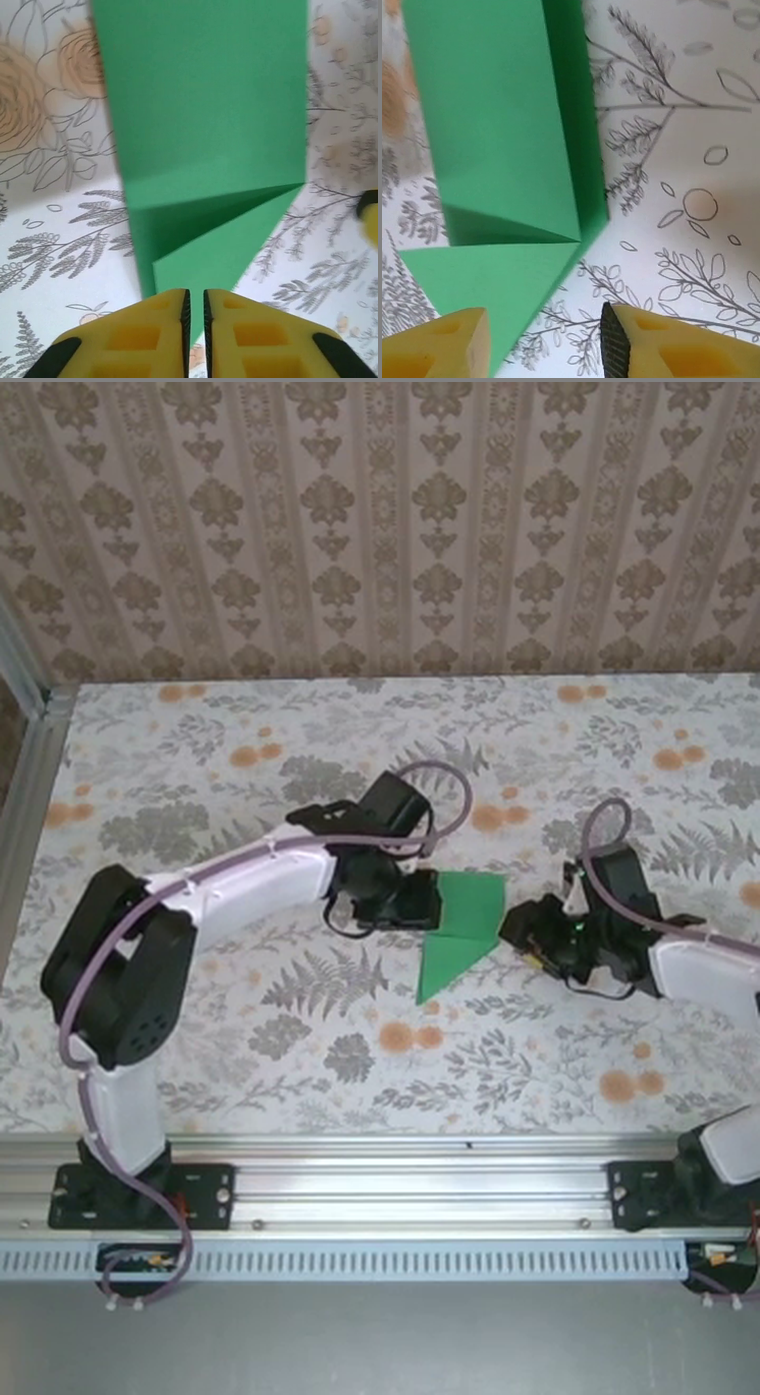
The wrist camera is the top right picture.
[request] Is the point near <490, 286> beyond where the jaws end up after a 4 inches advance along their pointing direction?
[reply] no
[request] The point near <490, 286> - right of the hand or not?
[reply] no
